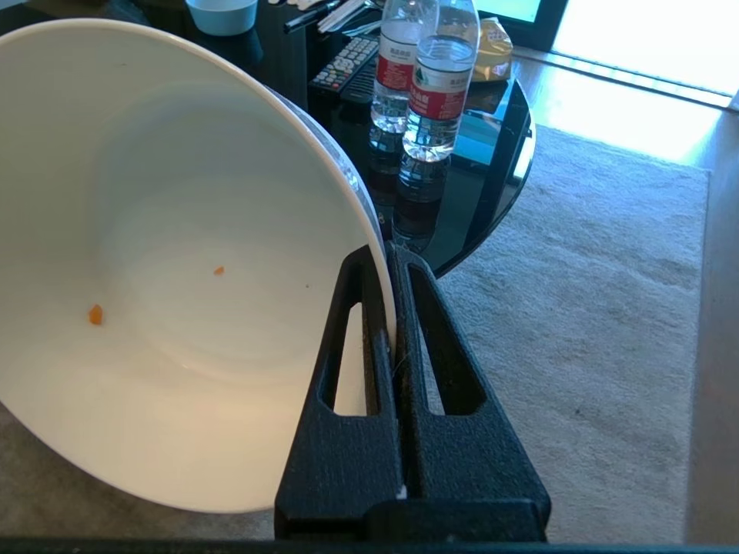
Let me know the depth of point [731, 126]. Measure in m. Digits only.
1.59
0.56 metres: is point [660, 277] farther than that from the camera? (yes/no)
Yes
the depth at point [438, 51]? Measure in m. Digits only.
0.52
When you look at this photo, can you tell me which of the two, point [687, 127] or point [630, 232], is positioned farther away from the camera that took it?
point [687, 127]
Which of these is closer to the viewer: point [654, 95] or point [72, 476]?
point [72, 476]
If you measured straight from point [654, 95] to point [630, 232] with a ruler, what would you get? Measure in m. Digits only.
0.76
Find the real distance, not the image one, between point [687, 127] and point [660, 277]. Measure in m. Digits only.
0.72
